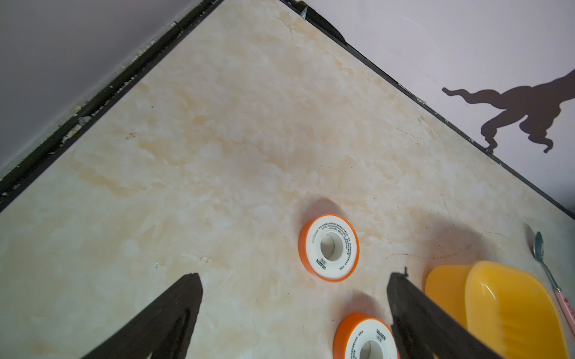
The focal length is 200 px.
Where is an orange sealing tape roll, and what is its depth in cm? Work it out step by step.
Location: (328, 246)
Edges: (298, 248), (359, 248)
Size in pixels = 359 − 298 = 61 px
Physical size ≈ 7.7 cm
Depth = focal length × physical size / size in pixels = 200 × 7.7 / 61 = 25.2 cm
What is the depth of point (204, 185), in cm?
23.6
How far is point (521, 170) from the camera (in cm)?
44.5
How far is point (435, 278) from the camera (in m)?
0.268
